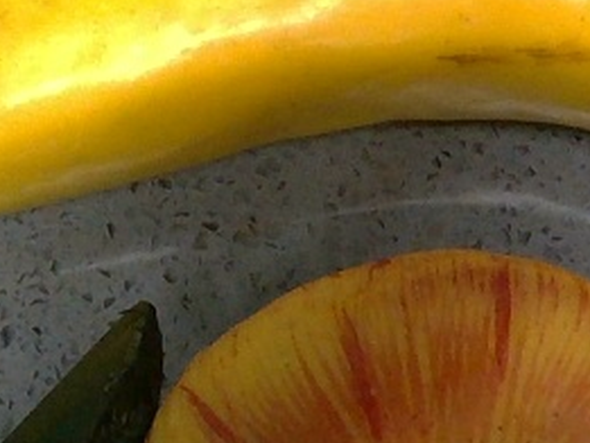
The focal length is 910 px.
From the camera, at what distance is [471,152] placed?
0.484 ft

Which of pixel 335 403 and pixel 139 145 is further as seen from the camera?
pixel 139 145

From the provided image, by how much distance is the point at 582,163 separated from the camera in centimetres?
14.6

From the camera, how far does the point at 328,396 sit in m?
0.074

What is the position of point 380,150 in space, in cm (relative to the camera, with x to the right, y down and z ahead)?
(1.4, -1.2, 14.8)

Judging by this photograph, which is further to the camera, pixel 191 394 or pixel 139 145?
pixel 139 145

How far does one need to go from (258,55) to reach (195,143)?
17mm

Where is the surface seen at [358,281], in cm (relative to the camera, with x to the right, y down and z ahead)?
(0.6, 0.5, 7.9)

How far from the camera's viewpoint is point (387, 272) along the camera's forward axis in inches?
3.09

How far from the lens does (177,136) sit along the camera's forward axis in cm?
12.6

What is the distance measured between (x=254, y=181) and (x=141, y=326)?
0.059 metres

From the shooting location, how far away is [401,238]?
0.469 ft

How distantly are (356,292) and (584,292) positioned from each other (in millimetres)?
20

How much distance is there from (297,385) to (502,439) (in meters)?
0.017

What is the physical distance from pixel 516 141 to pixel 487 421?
0.084 metres

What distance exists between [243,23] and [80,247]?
0.048 m

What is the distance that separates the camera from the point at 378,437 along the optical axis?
0.072m

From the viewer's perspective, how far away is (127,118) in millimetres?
122

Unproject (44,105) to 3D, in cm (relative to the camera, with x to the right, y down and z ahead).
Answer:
(-3.3, -1.5, 12.0)

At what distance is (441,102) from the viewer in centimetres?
13.0
